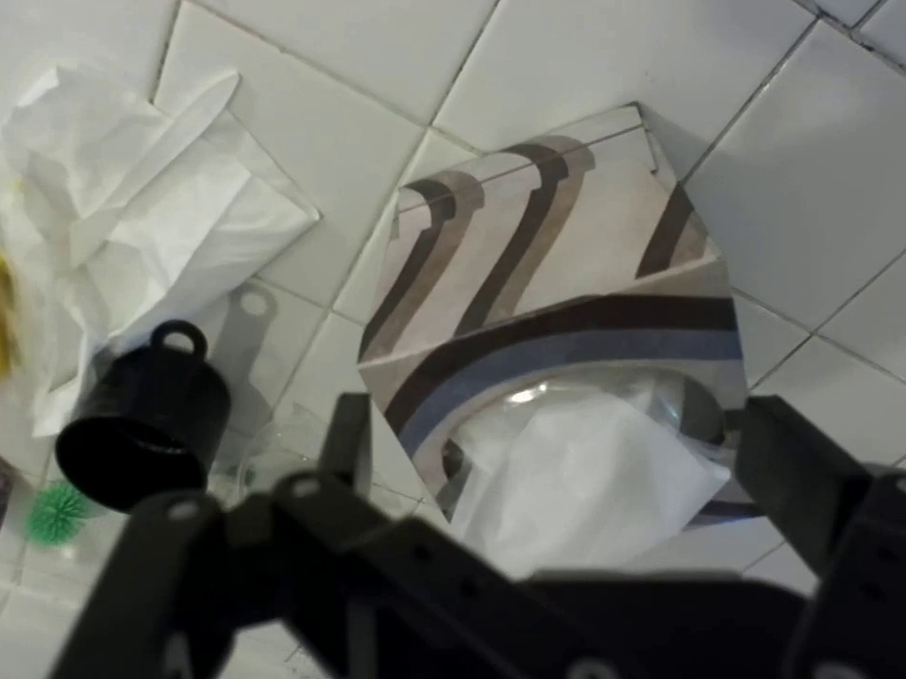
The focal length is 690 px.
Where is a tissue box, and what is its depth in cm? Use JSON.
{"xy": [553, 276], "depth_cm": 20.7}
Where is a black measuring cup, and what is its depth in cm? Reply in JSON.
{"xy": [138, 441], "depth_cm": 40.8}
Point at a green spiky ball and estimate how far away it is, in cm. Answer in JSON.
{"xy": [58, 507], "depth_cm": 44.2}
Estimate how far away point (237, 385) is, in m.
0.40
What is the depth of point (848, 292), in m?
0.34
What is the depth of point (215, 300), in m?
0.35
